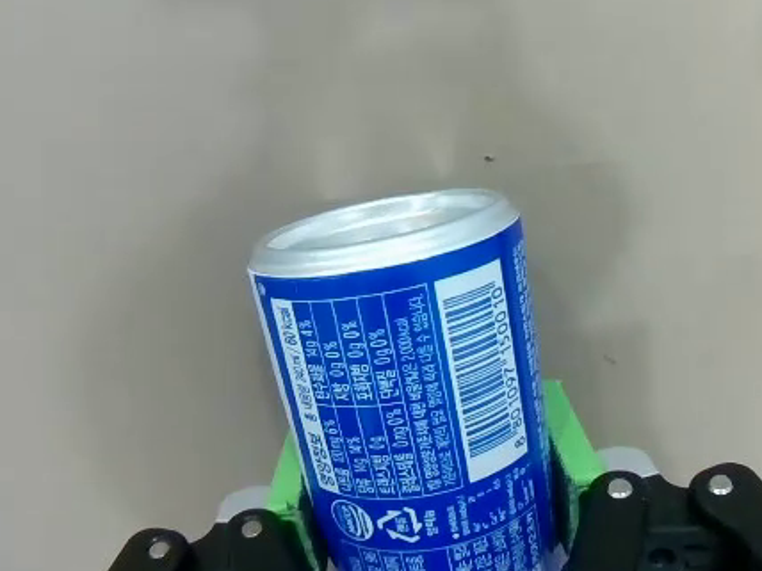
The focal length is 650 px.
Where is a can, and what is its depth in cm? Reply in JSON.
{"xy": [396, 301], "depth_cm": 9.8}
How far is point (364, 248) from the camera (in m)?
0.10
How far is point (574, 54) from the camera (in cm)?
14.8
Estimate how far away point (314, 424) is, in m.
0.11
